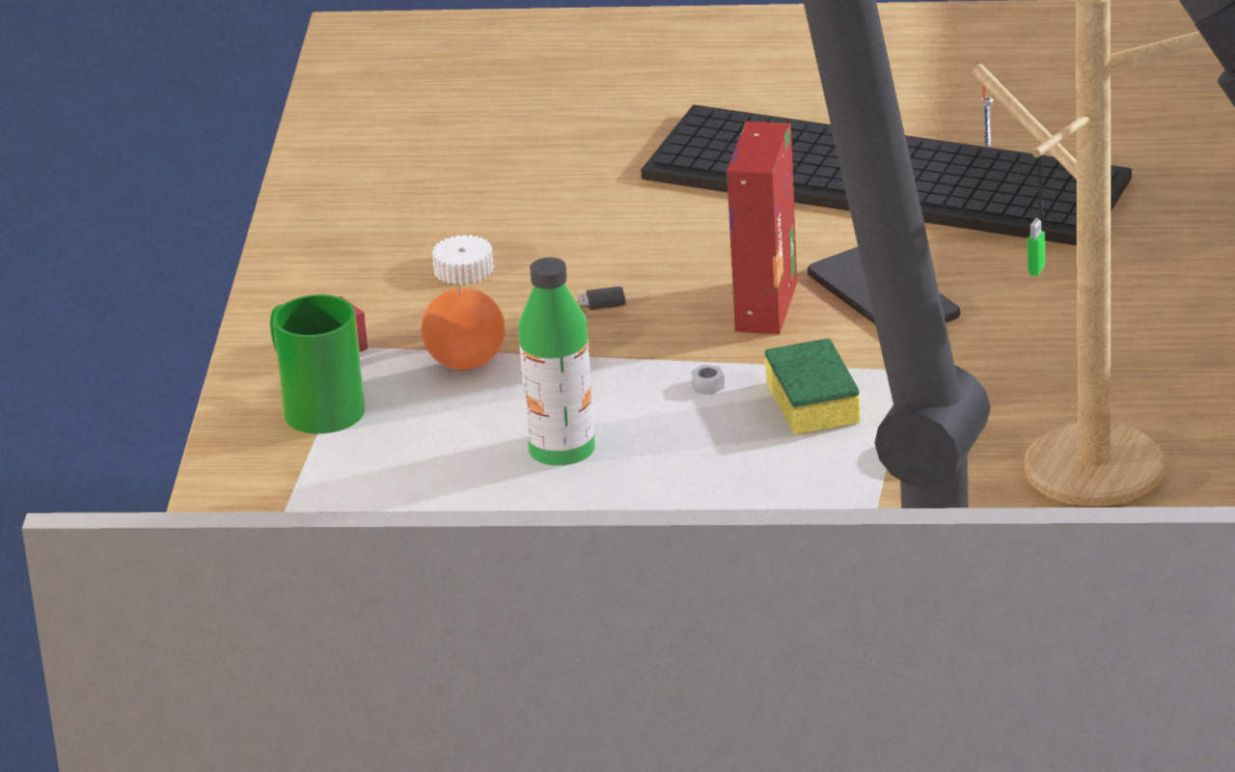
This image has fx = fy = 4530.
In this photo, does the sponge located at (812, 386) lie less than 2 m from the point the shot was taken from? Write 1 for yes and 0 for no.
0

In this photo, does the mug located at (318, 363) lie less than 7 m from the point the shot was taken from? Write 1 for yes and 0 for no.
1

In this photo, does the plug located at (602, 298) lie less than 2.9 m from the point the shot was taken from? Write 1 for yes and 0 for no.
0

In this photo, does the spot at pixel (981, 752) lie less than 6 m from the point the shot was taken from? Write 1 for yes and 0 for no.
1

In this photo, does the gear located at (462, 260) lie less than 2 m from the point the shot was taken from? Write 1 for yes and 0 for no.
0

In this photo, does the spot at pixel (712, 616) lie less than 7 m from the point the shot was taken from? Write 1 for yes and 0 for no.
1

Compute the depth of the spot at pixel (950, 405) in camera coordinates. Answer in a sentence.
From where the picture was taken, the spot at pixel (950, 405) is about 3.5 m away.

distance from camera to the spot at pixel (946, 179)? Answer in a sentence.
Seen from the camera, the spot at pixel (946, 179) lies at a depth of 4.1 m.

